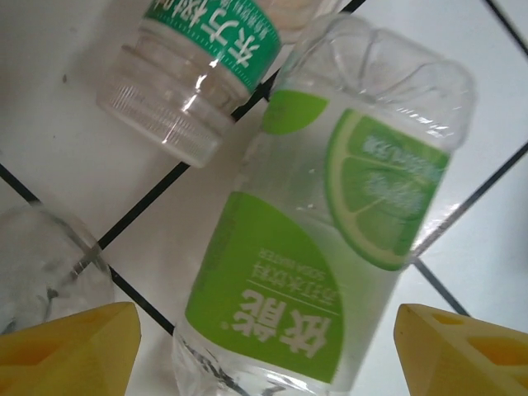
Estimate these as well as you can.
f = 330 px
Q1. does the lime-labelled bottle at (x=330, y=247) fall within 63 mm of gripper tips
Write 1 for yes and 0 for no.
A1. 1

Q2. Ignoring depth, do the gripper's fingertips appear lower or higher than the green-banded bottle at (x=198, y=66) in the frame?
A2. lower

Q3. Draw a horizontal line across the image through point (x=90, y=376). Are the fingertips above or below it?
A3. above

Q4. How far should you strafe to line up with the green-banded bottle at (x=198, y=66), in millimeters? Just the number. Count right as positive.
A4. -19

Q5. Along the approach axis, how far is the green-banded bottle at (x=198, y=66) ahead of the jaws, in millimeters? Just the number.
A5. 27

